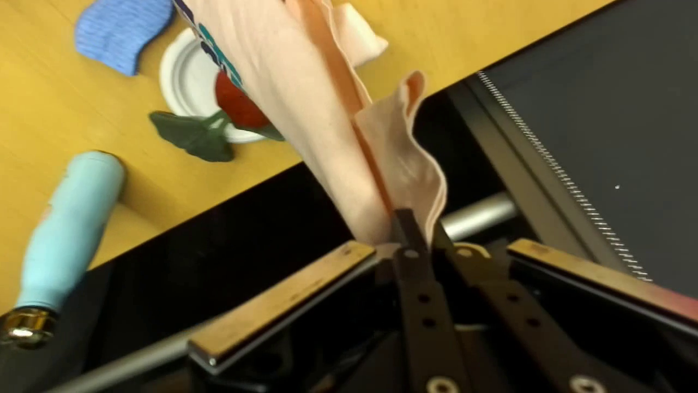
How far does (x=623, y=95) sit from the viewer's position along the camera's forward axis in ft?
1.54

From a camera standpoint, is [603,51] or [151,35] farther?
[603,51]

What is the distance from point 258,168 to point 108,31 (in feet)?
0.84

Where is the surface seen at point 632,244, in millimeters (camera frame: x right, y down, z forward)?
(264, 44, 373)

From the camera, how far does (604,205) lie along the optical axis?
0.41m

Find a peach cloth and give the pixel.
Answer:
[305,97]

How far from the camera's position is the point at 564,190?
17.14 inches

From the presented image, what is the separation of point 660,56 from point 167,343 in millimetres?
770

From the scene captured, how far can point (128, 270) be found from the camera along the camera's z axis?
1.10m

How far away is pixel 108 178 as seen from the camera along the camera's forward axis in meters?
0.53

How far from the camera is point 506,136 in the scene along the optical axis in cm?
51.7

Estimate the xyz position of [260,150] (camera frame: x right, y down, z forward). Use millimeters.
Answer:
(-130, -68, 591)

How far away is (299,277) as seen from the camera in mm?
111

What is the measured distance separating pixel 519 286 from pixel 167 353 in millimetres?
636

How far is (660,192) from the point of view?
1.281ft

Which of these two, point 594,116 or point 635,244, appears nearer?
point 635,244

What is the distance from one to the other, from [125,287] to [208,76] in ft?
2.66

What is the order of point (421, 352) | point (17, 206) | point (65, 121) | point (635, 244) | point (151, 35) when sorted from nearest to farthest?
point (421, 352) < point (635, 244) < point (151, 35) < point (65, 121) < point (17, 206)
